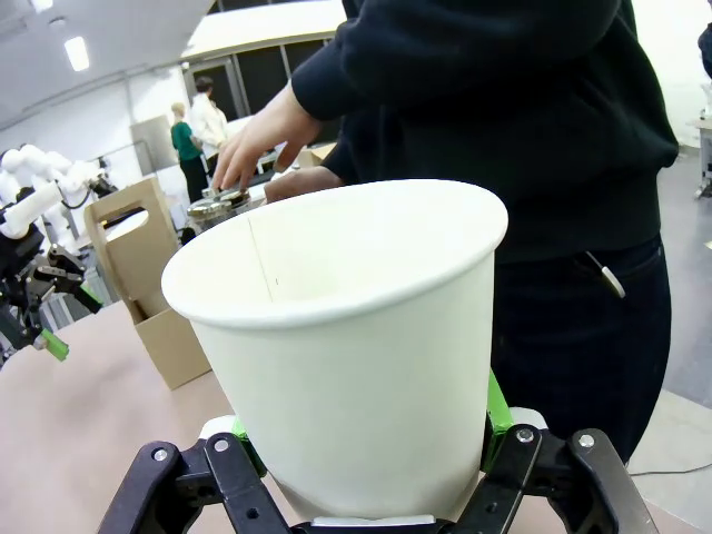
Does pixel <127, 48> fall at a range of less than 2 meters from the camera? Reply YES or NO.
NO.
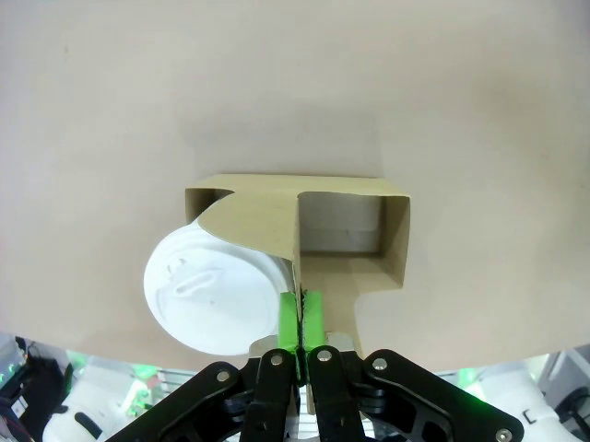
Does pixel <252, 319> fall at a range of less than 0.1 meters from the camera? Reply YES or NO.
NO.
